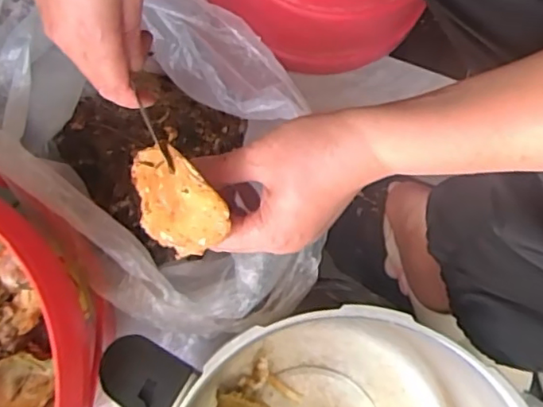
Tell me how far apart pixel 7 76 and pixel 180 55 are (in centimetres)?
18.0

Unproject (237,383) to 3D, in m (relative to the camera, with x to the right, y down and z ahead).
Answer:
(-0.043, 0.207, 0.714)

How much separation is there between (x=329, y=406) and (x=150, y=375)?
0.29 m

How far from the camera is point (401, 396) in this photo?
0.74 meters

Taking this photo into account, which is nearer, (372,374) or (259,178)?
(259,178)

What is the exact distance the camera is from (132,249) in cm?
48.6

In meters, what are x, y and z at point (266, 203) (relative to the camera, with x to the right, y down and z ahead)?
(-0.004, 0.000, 0.352)

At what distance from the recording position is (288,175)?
1.119 feet

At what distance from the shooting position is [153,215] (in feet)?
1.22

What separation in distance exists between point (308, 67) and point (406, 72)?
139mm

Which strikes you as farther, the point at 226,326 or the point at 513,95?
the point at 226,326

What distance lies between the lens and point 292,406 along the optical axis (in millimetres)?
743

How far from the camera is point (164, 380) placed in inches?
20.94

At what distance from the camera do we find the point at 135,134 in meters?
0.67

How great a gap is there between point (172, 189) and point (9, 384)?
265mm

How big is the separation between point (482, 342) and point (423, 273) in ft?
0.41

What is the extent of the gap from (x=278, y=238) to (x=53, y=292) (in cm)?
18.5

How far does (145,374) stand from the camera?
531 millimetres

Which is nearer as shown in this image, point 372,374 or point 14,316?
point 14,316

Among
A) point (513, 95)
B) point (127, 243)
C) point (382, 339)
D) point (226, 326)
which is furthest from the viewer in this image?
point (382, 339)

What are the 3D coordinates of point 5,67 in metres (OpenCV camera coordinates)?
(-0.245, -0.125, 0.505)

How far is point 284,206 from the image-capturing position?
0.35 metres

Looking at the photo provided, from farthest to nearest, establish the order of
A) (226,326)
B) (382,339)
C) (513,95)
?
(382,339) > (226,326) > (513,95)
